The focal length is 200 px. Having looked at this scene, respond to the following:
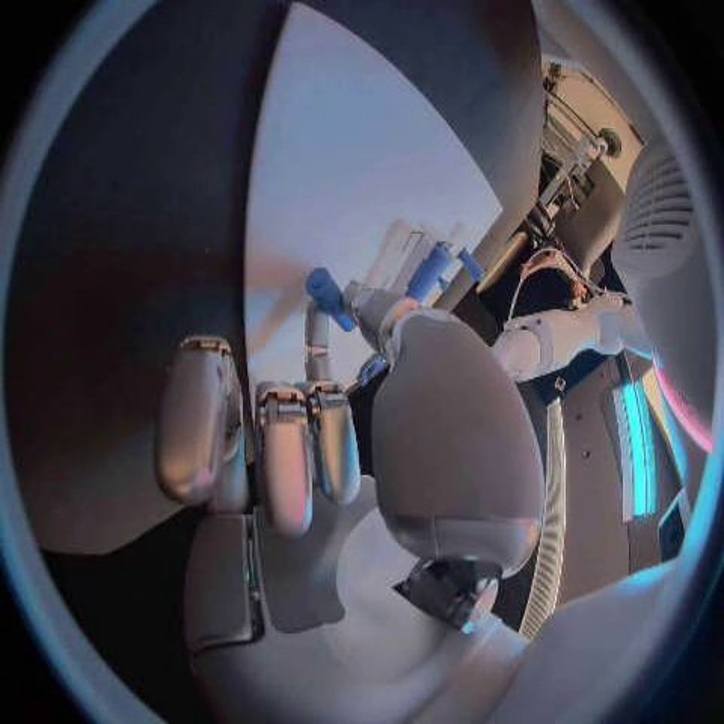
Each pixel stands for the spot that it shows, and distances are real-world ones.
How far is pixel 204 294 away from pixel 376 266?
0.427ft

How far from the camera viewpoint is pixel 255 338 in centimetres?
12.7

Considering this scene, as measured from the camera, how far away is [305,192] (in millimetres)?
80

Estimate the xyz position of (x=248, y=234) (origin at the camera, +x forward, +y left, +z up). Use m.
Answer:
(0.075, 0.048, 0.045)

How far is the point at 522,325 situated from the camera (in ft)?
1.155

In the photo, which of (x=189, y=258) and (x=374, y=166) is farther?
(x=374, y=166)

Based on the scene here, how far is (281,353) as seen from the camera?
16.3cm

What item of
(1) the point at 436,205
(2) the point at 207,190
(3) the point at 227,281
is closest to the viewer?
(2) the point at 207,190

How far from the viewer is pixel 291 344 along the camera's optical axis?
0.164 m

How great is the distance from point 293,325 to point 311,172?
9.0cm

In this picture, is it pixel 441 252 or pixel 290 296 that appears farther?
pixel 441 252

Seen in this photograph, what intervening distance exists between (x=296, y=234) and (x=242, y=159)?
0.139 feet

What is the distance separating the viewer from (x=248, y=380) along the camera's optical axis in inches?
6.41

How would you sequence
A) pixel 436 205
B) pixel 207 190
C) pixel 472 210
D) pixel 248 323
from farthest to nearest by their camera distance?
pixel 472 210 > pixel 436 205 > pixel 248 323 > pixel 207 190

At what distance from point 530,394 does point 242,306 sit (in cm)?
259.1

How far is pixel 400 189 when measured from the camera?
115mm

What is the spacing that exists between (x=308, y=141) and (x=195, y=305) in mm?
82

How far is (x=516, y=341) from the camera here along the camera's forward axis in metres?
0.335

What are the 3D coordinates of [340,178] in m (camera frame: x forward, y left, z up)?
(0.085, 0.009, 0.073)

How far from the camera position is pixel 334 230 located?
0.108 metres

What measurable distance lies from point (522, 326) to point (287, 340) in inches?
17.97

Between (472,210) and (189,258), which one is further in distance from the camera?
(472,210)

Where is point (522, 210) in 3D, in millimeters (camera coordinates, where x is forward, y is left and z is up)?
(371, -434, 319)
